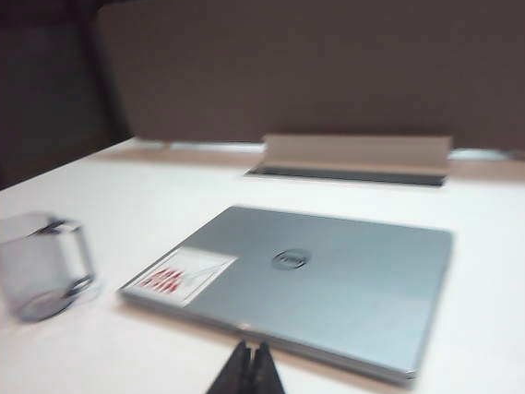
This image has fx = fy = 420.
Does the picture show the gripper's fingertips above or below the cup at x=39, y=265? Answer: The gripper's fingertips appear below the cup at x=39, y=265 in the picture.
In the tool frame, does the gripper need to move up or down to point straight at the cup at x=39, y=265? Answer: Go down.
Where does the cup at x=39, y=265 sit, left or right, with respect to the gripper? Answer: Confirmed: left.
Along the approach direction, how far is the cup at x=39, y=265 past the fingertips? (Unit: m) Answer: Roughly 0.271 m ahead of the tips.
